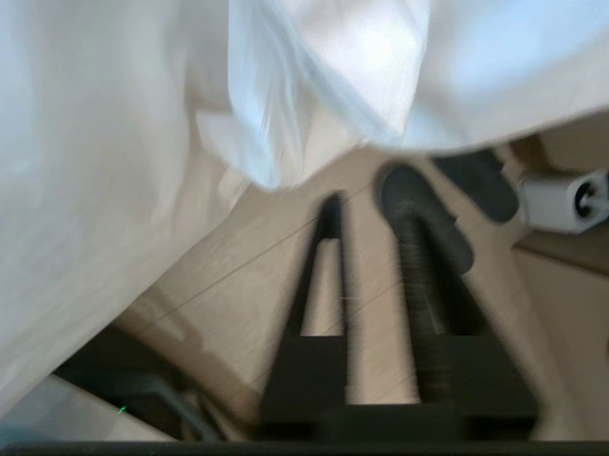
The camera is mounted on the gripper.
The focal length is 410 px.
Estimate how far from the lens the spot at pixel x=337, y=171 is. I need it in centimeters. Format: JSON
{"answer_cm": 76.3}

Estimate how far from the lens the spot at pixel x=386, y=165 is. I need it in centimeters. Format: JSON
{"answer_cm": 78.3}

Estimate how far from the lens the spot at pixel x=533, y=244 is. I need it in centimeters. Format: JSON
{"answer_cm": 85.0}

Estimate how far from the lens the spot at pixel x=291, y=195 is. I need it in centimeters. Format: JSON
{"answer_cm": 75.7}

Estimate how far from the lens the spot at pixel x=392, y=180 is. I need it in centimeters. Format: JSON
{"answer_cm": 76.7}

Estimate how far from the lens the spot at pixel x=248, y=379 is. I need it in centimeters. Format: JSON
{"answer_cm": 81.0}

